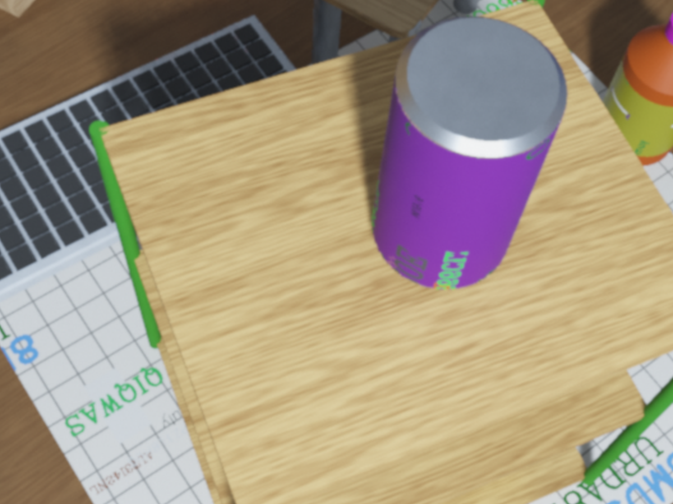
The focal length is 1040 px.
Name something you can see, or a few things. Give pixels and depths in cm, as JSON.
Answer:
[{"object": "keyboard", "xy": [14, 202], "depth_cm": 78.8}, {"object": "bottle", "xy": [662, 83], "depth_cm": 76.2}]

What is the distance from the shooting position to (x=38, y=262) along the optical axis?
30.31 inches

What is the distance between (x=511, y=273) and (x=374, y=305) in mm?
67

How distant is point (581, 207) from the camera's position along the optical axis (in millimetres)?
508

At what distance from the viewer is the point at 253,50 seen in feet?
2.839

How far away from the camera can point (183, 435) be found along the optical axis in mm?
730

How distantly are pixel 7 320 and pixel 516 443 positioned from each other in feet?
1.265

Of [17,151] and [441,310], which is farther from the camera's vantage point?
[17,151]

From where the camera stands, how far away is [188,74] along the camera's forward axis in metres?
0.850

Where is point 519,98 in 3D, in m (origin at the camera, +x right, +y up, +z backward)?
(0.068, 0.057, -0.386)

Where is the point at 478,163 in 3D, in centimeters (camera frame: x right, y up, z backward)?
(5.2, 3.2, -38.3)

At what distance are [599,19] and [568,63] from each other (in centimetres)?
40.4

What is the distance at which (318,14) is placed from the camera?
819 mm

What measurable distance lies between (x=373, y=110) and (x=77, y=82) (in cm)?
41.3

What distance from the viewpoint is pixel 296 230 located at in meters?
0.495

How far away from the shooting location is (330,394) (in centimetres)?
45.8
